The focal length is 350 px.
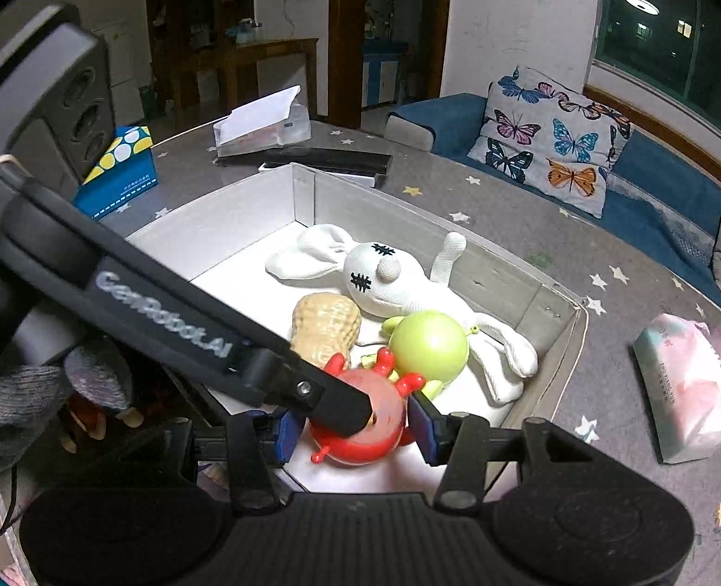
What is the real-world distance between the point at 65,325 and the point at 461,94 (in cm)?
178.8

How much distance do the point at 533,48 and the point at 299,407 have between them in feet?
6.45

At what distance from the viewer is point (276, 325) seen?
25.2 centimetres

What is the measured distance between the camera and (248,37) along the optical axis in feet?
6.43

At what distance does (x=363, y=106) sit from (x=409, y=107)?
76.21 inches

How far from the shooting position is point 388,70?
2821 mm

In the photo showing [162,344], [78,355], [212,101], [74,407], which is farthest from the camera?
[212,101]

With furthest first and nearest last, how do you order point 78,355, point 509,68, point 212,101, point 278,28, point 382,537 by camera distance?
point 212,101
point 278,28
point 509,68
point 78,355
point 382,537

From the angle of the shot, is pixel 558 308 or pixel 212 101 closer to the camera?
pixel 558 308

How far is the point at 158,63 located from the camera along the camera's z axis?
2.91m

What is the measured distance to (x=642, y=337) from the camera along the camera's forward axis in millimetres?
231

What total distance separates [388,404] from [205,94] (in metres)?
4.29

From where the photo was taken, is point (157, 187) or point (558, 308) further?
point (157, 187)

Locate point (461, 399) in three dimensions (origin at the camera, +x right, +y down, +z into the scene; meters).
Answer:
(0.067, 0.069, 0.213)

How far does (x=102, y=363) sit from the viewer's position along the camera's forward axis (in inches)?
3.81

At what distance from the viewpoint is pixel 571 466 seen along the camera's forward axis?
5.6cm

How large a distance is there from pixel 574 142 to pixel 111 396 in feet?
5.12

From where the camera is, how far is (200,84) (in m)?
3.17

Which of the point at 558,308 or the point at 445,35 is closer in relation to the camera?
the point at 558,308

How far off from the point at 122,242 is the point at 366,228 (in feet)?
0.78

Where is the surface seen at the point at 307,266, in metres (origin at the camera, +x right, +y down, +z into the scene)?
(-0.042, -0.021, 0.273)

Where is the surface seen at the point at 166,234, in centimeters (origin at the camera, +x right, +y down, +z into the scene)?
(-15.6, -4.9, 24.5)

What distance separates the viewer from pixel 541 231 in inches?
14.75
